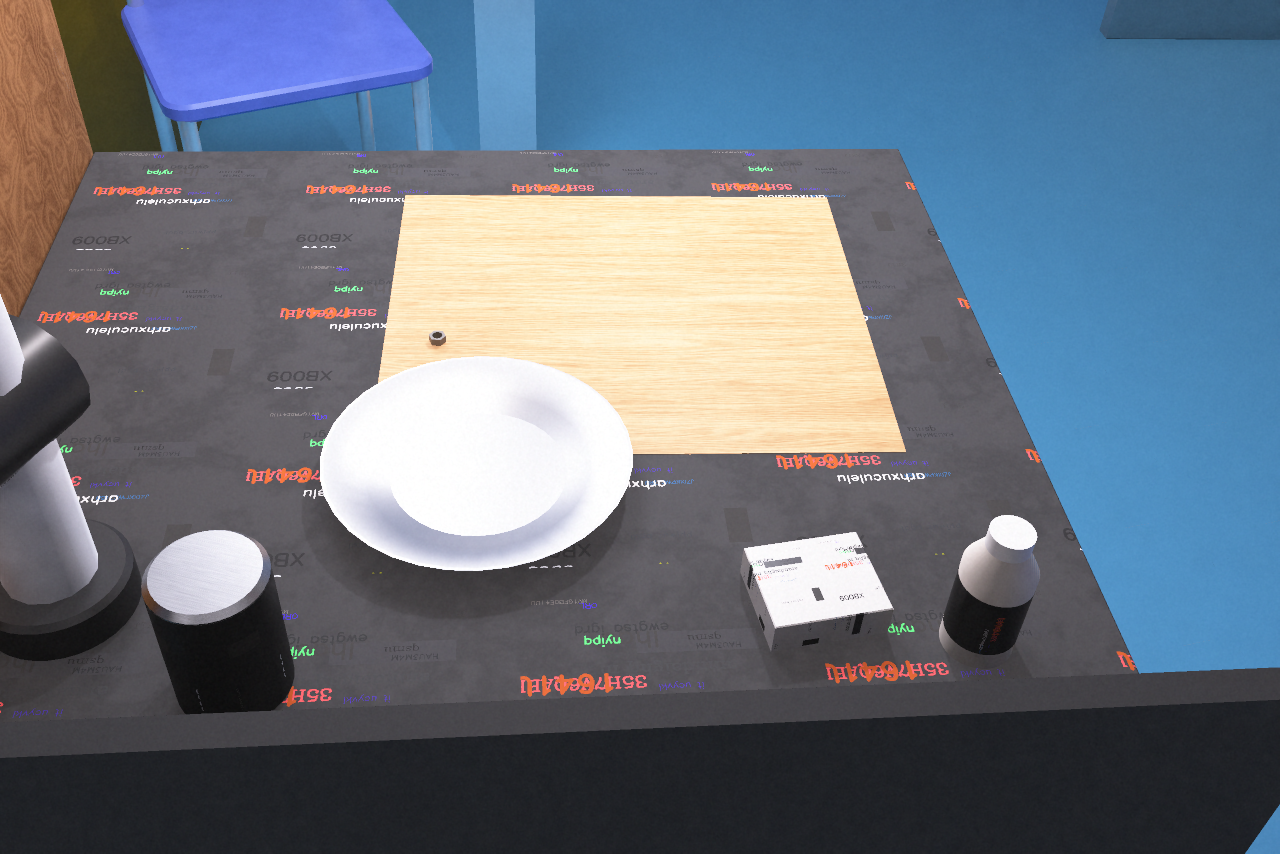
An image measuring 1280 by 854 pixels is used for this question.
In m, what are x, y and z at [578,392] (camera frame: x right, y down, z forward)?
(-0.050, -0.028, 1.020)

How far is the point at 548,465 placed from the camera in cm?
97.8

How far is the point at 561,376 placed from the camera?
1031 millimetres

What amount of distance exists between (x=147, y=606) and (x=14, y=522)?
0.11m

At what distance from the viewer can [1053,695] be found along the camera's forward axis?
0.64m

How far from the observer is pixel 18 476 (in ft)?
2.46

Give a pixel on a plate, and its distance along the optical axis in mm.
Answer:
(476, 463), 976 mm

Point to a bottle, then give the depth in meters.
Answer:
[991,594], 0.808 meters

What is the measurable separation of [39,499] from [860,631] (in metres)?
0.53

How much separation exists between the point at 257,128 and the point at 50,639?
220.0cm

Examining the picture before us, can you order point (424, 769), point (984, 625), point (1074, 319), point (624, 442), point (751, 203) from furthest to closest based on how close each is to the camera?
1. point (1074, 319)
2. point (751, 203)
3. point (624, 442)
4. point (984, 625)
5. point (424, 769)

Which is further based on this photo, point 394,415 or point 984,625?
point 394,415

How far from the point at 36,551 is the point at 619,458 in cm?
40.5

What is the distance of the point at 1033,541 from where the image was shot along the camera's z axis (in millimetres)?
797

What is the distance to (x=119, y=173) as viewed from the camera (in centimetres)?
127.0

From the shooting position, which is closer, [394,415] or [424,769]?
[424,769]

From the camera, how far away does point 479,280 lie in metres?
1.16

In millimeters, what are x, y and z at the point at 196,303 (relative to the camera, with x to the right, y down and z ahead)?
(-392, -109, 1118)

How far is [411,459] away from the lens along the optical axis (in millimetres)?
976
